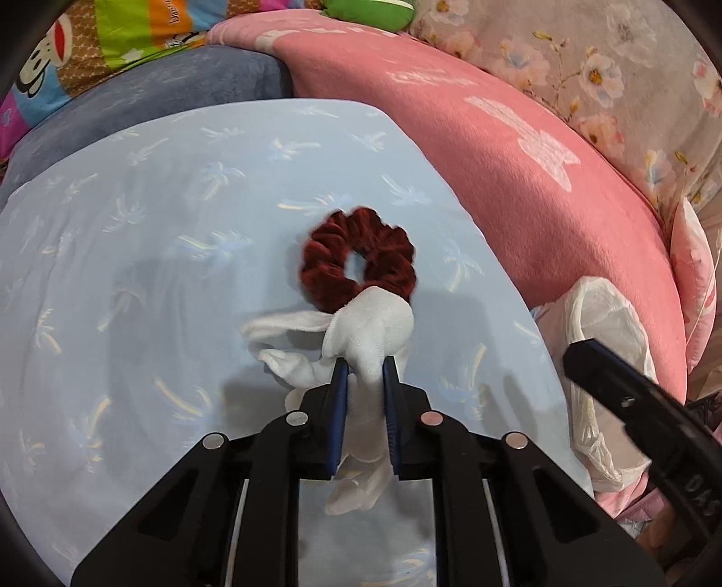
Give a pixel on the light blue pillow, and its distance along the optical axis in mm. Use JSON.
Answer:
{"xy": [135, 252], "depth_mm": 146}

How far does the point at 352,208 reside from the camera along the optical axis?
8.42 inches

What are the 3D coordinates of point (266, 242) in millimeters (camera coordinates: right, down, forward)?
(-69, -36, 178)

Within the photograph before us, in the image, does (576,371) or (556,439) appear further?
(556,439)

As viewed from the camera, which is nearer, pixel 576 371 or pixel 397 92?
pixel 576 371

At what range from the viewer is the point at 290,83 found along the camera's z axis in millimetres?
477

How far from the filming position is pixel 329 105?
302 mm

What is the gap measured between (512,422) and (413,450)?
136 mm

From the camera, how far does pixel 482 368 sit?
174 mm

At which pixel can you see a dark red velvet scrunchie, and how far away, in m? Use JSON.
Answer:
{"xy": [358, 266], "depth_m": 0.187}

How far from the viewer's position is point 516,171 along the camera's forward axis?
0.290 m

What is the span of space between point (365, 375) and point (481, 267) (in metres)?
0.160

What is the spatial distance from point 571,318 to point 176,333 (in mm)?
309

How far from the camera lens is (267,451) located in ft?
0.198

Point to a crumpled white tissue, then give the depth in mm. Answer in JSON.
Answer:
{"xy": [375, 329], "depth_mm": 114}

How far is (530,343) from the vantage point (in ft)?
0.644

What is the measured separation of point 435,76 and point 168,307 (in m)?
0.525

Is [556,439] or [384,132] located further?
[384,132]

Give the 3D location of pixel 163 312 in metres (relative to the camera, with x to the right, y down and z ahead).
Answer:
(-0.125, 0.010, 0.136)

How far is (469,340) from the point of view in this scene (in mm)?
183
